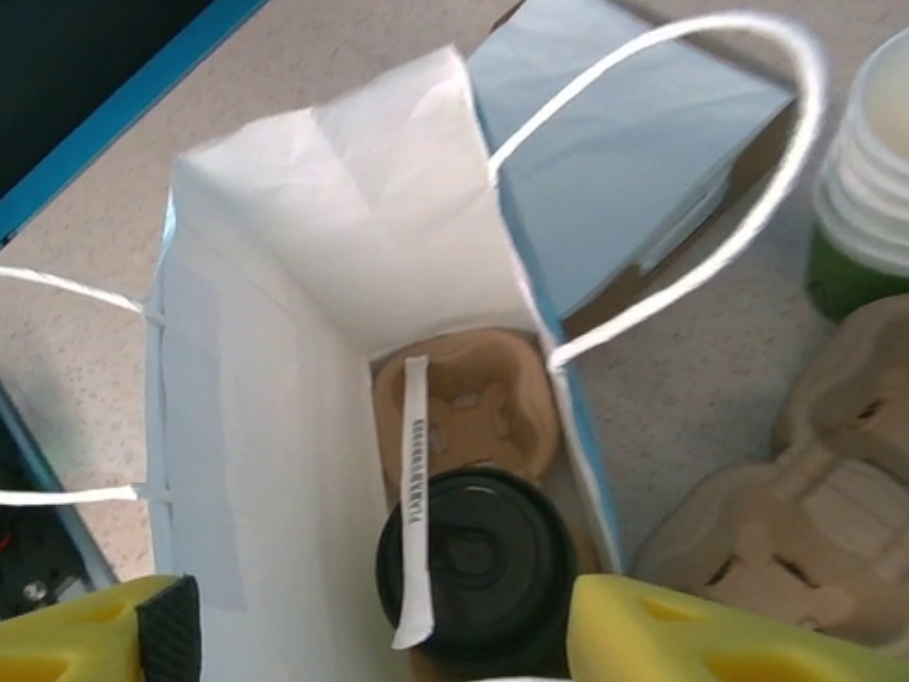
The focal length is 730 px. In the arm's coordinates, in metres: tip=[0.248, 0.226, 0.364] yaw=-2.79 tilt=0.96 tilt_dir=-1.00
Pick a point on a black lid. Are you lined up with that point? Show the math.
Black lid: pixel (499, 548)
Spot straight below the gripper: (552, 676)
Error right in the picture ≈ -0.015 m
Error up in the picture ≈ 0.050 m
Picture right, in the arm's axes = (cos(yaw), sin(yaw)) = (cos(-2.79), sin(-2.79)) = (-0.939, -0.344)
Picture up, in the arm's axes = (-sin(yaw), cos(yaw)) = (0.344, -0.939)
Move = error right × picture right + error up × picture up = -0.015 × (-0.939, -0.344) + 0.050 × (0.344, -0.939) = (0.031, -0.042) m
Goal = tip + move = (0.248, 0.226) + (0.031, -0.042) = (0.279, 0.184) m
Length of the move = √(0.031² + (-0.042)²) = 0.052 m
Lined up (within 0.02 m)? 0.052 ≥ 0.02, so no
